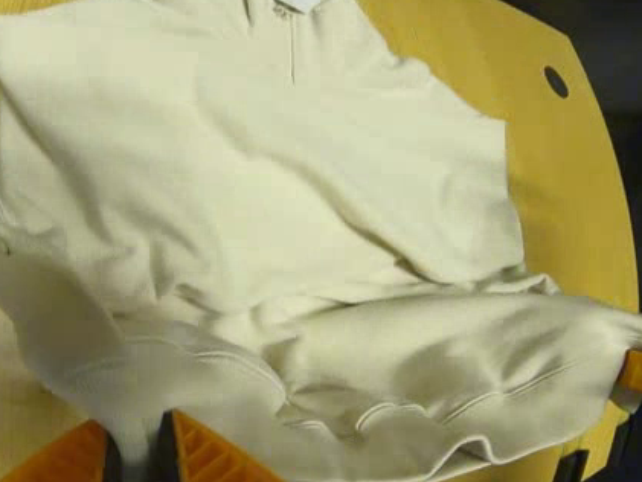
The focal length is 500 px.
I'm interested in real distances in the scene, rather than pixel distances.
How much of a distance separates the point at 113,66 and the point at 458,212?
25.4 centimetres

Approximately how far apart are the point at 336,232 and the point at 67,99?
17.3cm

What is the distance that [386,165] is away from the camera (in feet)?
1.014

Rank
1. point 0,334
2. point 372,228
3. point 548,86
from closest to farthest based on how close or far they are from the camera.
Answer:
point 0,334, point 372,228, point 548,86

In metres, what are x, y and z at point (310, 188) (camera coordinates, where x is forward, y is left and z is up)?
(0.276, 0.005, 0.033)

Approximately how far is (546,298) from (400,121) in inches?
7.99

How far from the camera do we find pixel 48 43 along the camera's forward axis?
0.225m

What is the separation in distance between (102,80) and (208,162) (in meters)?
0.078

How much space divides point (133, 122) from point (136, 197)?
1.86 inches

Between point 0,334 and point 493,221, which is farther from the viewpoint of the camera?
point 493,221

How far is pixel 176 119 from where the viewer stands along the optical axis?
24.1cm

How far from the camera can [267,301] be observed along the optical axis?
0.850ft

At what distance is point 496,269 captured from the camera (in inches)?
14.31

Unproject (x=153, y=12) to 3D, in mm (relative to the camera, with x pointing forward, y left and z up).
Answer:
(255, 92, 159)

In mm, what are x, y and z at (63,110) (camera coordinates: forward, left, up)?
(219, 130, 79)

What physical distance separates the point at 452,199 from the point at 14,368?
30.8 cm

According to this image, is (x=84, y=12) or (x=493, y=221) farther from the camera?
(x=493, y=221)

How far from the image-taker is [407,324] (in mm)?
304

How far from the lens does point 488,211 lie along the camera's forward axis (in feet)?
1.175

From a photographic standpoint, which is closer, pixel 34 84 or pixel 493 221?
pixel 34 84

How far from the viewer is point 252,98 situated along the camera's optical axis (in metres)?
0.263

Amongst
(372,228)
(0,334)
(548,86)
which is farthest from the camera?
(548,86)

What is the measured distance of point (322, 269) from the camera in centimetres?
27.8
